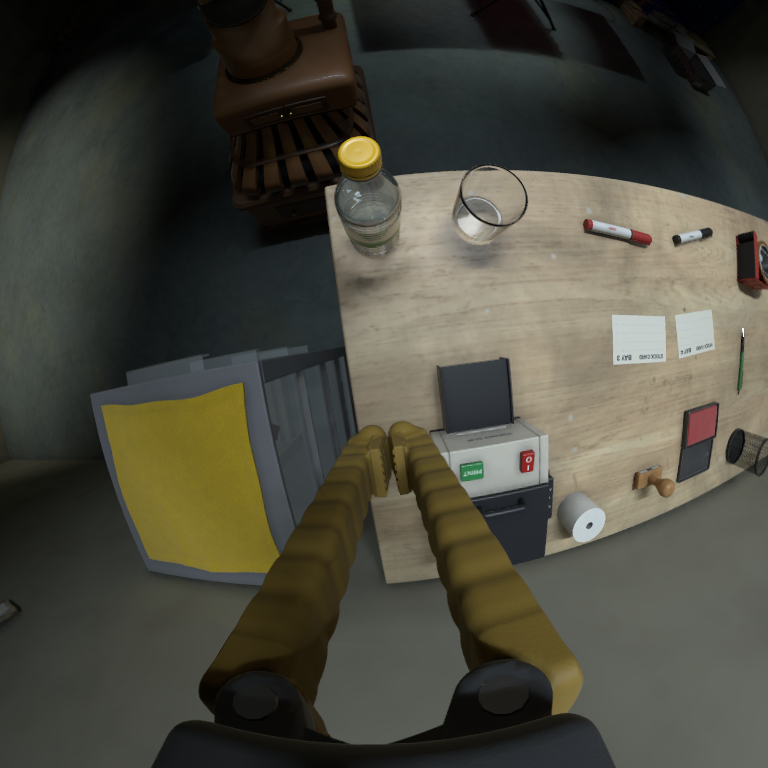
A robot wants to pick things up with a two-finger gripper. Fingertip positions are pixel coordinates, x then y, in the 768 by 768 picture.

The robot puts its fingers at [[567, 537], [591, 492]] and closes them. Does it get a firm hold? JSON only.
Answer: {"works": true}

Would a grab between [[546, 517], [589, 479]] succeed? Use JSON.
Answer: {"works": false, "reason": "slips"}

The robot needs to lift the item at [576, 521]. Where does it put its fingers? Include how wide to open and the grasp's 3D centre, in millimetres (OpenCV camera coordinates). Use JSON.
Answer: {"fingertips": [[561, 534], [597, 496]], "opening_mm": 81, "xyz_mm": [305, 206, 424]}

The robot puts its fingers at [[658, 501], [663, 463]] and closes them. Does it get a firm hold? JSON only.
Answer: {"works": true}

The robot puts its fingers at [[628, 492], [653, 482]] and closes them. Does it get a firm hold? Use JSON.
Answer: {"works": false, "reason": "finger_hits_object"}

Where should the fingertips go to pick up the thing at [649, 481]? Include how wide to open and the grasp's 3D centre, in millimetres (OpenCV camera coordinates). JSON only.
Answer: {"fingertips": [[657, 501], [663, 464]], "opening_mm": 70, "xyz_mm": [459, 165, 395]}

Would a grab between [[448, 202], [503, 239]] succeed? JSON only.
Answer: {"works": true}

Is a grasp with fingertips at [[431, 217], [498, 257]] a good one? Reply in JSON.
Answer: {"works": false, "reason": "slips"}

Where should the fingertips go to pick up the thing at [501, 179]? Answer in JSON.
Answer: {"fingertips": [[448, 201], [503, 239]]}

